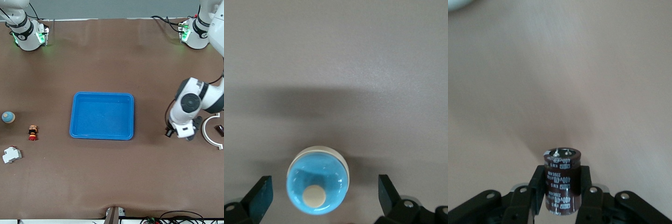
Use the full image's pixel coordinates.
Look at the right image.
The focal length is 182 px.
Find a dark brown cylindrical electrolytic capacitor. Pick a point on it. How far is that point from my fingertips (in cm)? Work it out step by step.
Where the fingertips would meet: at (562, 182), depth ~ 16.4 cm
Dark brown cylindrical electrolytic capacitor: at (561, 179), depth ~ 13.9 cm
Ahead = object depth - fingertip depth = 13.9 - 16.4 = -2.5 cm
Right of the fingertips ~ 0.1 cm
Down from the fingertips ~ -1.2 cm
Total distance = sqrt(ahead**2 + right**2 + down**2) = sqrt((-2.5)**2 + 0.1**2 + (-1.2)**2) = 2.8 cm
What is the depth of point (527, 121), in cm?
19.4
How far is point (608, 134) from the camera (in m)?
0.193
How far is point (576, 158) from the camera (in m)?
0.144
